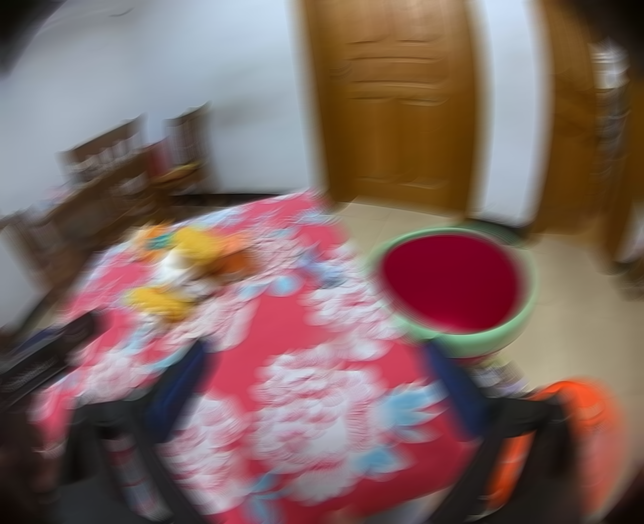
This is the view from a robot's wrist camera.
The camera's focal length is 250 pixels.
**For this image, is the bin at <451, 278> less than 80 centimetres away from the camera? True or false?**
True

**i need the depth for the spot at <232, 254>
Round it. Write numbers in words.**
Twenty-nine centimetres

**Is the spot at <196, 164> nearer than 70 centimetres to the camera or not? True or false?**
False

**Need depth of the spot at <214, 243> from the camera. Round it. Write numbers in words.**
Twenty-eight centimetres

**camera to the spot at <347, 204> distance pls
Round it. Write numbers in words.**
One hundred seventy-four centimetres

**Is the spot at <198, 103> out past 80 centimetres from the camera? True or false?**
True

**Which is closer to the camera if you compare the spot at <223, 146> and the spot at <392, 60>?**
The spot at <392, 60>

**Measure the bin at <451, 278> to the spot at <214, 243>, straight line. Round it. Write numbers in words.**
Forty-one centimetres

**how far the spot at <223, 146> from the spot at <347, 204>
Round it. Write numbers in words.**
One hundred eight centimetres

